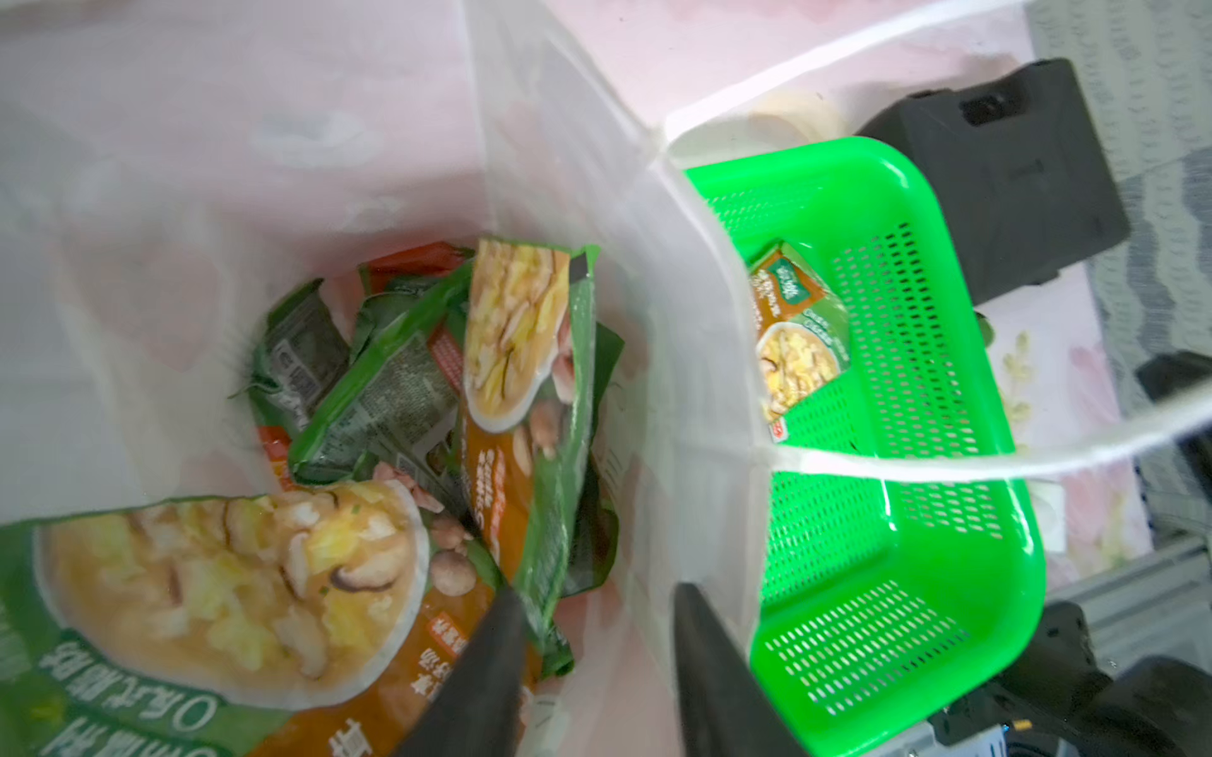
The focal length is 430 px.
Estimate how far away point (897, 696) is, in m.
0.299
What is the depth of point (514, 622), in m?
0.083
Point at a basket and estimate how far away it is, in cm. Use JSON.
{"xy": [903, 585], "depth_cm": 37.6}
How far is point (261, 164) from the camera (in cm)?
15.2
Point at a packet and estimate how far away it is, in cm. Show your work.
Pixel: (802, 319)
Endpoints: (794, 246), (808, 394)
Apparent size = sqrt((808 - 794)^2 + (394 - 246)^2) = 149 px
True size: about 12.9 cm
Depth = focal length * true size / apparent size = 430 * 12.9 / 149 = 37.2 cm
